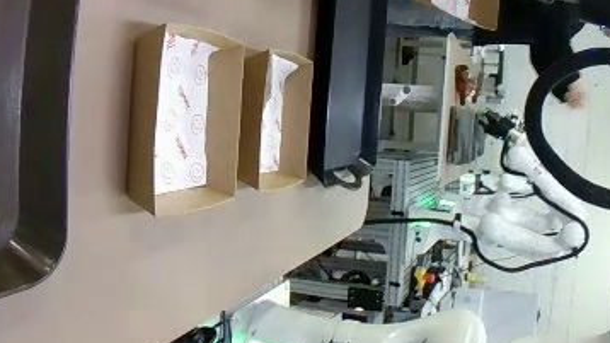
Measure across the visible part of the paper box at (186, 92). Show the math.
Real span ≈ 15.8 cm
Edge pixels: (179, 213), (190, 26)
Apparent span = √((190 − 179)² + (213 − 26)²) = 187 px
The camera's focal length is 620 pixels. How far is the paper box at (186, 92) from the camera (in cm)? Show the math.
Depth = focal length × real span / apparent span = 620 × 15.8 / 187 = 52.4 cm
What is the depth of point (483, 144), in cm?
305.2
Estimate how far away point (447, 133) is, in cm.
265.7
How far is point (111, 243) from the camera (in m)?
0.424
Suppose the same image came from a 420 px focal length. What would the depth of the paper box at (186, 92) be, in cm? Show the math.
Depth = focal length × real span / apparent span = 420 × 15.8 / 187 = 35.5 cm
